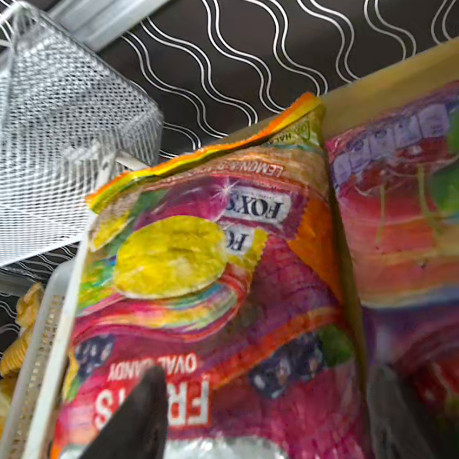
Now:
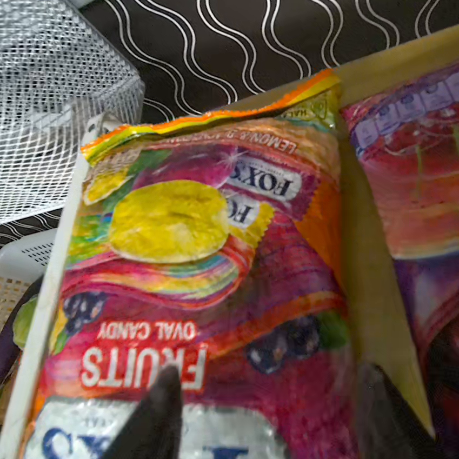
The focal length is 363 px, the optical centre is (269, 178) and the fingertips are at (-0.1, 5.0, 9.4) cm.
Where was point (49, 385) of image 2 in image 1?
[64, 435]
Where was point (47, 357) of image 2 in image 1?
[60, 406]
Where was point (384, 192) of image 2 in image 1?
[352, 234]
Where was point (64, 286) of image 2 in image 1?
[75, 333]
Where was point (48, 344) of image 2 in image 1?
[61, 393]
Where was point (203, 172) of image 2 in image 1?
[199, 206]
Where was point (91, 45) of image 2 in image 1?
[110, 84]
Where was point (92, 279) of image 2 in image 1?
[100, 322]
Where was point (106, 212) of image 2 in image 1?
[110, 256]
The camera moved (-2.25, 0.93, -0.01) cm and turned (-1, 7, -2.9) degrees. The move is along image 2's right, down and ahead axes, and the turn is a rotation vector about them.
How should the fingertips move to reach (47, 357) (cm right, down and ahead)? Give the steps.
Match in image 1: (60, 406)
Lens distortion: small
Without the rotation = (60, 406) rotated by (1, -7, 2.9) degrees = (-13, 403)
Disparity in x = -13 - 47 = -60 px
Pixels from centre = -13 - 269 = -282 px
Depth = (focal length × move right - pixels from centre × move ahead) / disparity = (363 × (-2.25) - (-282) × (-0.01)) / (-60) = (-816.75 - 2.82) / (-60) = -819.57 / (-60) = 13.7 cm
Right of the camera ≈ -8.4 cm
Down from the camera ≈ 6.3 cm
From the fingertips = (right, down, depth) - fingertips = (-8.4, 6.3, 13.7) - (-0.1, 5.0, 9.4) = (-8.3, 1.3, 4.3) cm
Would the fingertips close on that exact spot? no
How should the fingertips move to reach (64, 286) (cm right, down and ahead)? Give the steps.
Match in image 1: (75, 333)
Lens distortion: small
Without the rotation = (75, 333) rotated by (1, -7, 2.9) degrees = (7, 326)
Disparity in x = 7 - 64 = -57 px
Pixels from centre = 7 - 269 = -262 px
Depth = (focal length × move right - pixels from centre × move ahead) / disparity = (363 × (-2.25) - (-262) × (-0.01)) / (-57) = (-816.75 - 2.62) / (-57) = -819.37 / (-57) = 14.4 cm
Right of the camera ≈ -8.1 cm
Down from the camera ≈ 4.0 cm
From the fingertips = (right, down, depth) - fingertips = (-8.1, 4.0, 14.4) - (-0.1, 5.0, 9.4) = (-8.0, -1.0, 5.0) cm
Would the fingertips close on that exact spot? no
